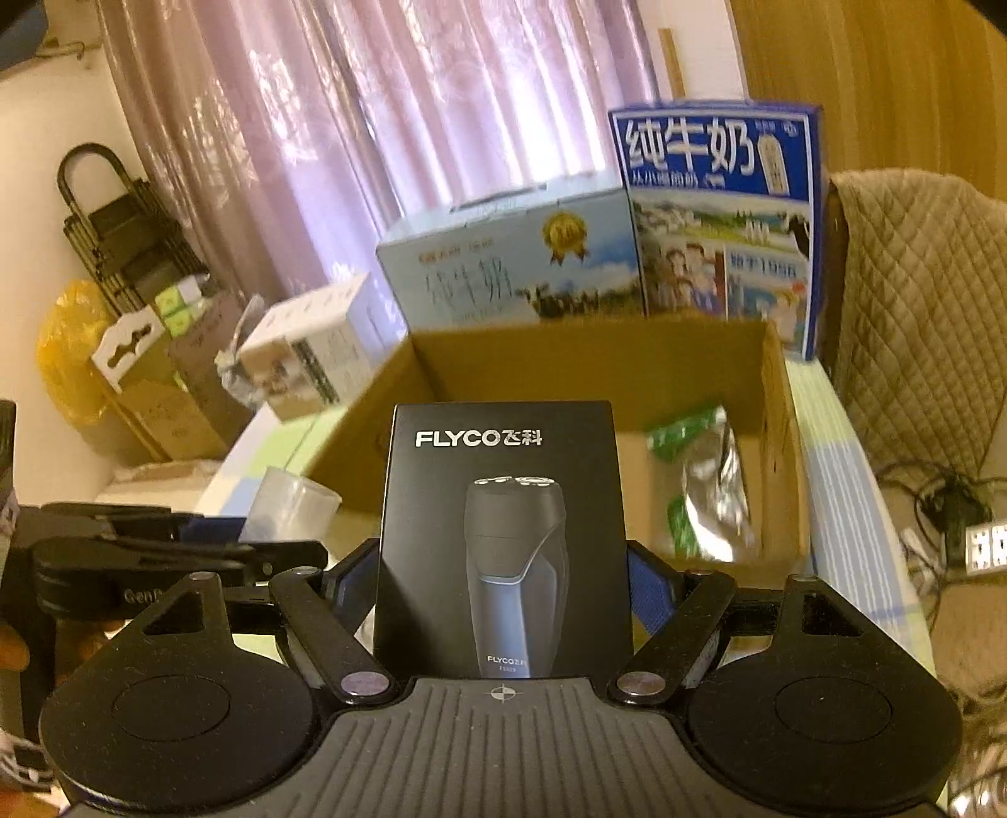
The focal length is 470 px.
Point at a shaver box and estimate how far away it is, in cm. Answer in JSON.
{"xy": [501, 577], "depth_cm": 12.0}
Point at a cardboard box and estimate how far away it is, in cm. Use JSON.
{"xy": [551, 251], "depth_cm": 46.5}
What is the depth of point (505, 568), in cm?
12.1
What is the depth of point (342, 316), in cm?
53.6
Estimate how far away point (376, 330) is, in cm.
61.8
